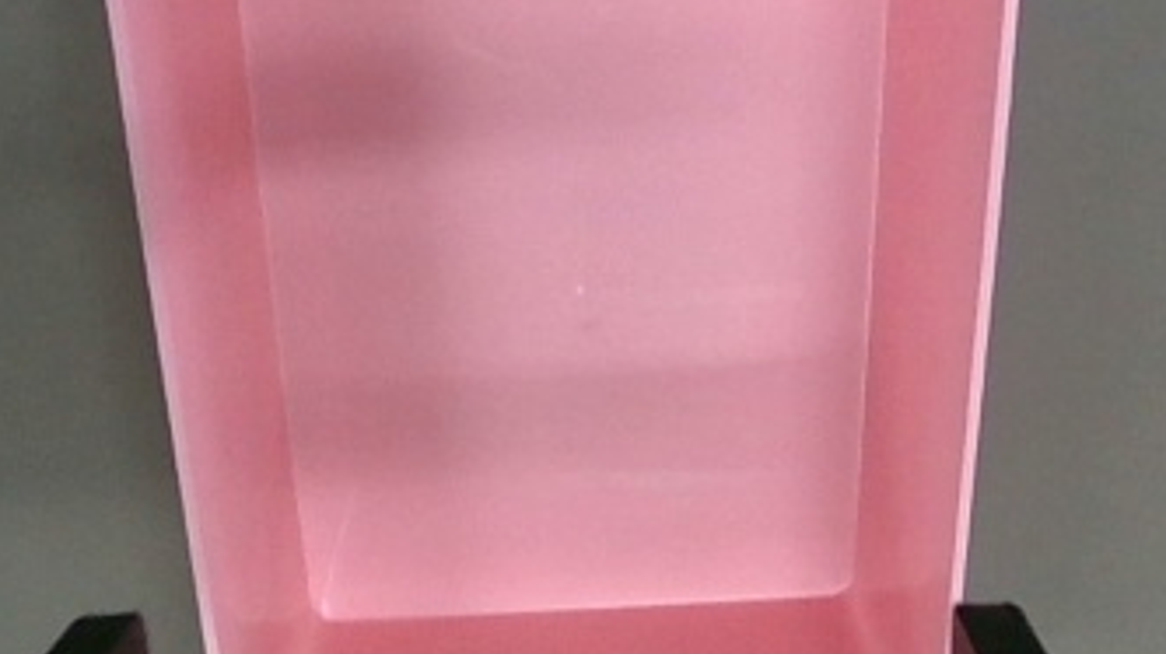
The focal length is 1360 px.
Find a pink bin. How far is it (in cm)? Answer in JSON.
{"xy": [568, 183], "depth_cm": 48.3}
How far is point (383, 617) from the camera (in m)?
0.545
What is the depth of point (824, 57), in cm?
47.3
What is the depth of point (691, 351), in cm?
51.0
